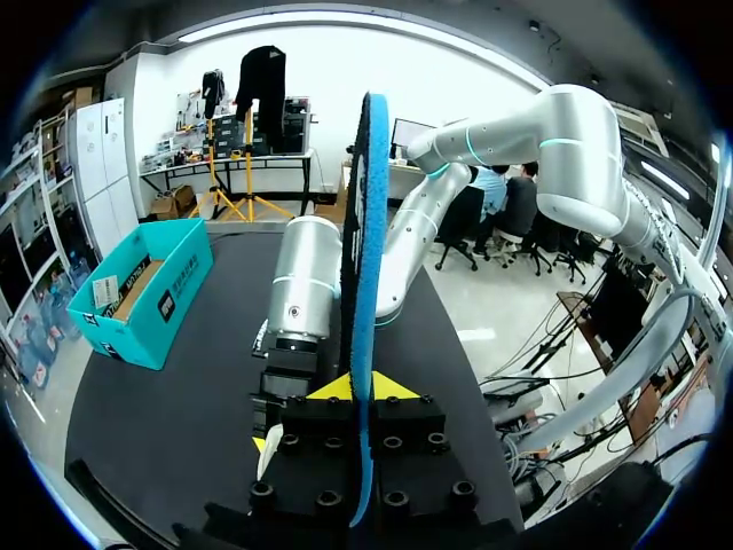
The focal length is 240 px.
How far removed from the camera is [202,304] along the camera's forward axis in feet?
1.715

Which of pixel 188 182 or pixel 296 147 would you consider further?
pixel 188 182

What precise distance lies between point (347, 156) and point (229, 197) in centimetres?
172.2

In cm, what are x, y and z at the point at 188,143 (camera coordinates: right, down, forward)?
(-233.5, -181.6, 218.0)

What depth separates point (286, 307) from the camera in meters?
0.319

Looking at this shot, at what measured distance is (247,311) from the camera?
1.757 ft

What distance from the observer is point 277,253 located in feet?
2.429

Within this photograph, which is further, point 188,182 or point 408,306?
point 188,182

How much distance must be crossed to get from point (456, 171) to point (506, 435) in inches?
38.56

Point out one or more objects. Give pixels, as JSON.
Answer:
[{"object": "insole", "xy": [367, 229]}, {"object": "shoebox", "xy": [149, 292]}]

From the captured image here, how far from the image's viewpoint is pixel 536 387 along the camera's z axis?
732 mm

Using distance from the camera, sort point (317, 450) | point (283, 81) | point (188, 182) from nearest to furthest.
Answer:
point (317, 450)
point (283, 81)
point (188, 182)

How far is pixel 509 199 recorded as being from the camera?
2.192 m

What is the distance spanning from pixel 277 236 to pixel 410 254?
56.5 cm

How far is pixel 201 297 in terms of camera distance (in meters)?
0.540

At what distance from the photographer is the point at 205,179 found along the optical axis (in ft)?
8.552

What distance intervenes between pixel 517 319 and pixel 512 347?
1.271 feet

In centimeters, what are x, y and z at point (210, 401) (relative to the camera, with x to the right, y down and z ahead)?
(-28.8, 22.5, 34.3)
